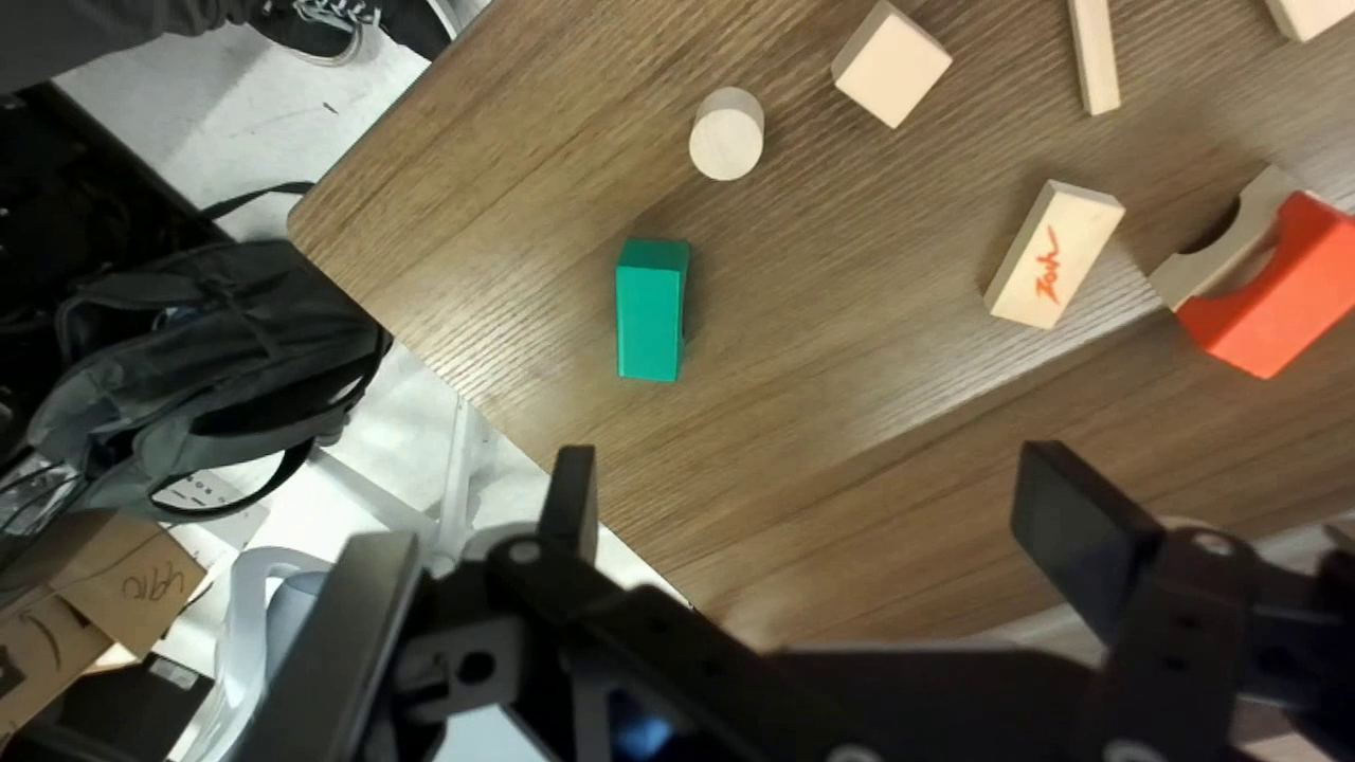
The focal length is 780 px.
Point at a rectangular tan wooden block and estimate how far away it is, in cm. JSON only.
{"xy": [1062, 241], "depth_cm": 32.4}
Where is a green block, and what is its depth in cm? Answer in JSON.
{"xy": [650, 318], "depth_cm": 34.8}
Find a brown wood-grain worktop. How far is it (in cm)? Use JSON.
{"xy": [825, 360], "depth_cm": 38.8}
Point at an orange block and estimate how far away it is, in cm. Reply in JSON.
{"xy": [1276, 296], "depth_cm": 28.2}
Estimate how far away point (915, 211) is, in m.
0.337
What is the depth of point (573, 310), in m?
0.387
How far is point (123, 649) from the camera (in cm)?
123.1
